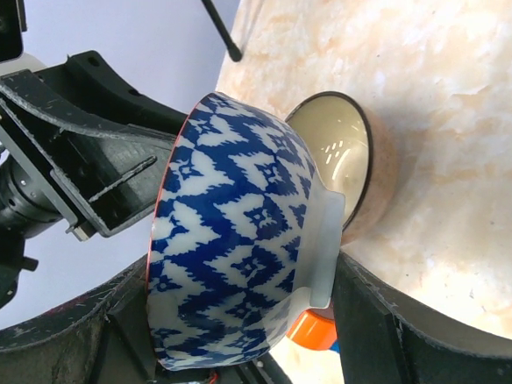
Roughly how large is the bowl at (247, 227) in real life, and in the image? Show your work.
Actual span ≈ 9.0 cm
Edge pixels: (224, 365), (266, 113)
Span in the image = √((266 - 224)² + (365 - 113)²) = 255 px
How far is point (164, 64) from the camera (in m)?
0.645
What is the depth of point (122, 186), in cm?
21.6
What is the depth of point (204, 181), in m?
0.113
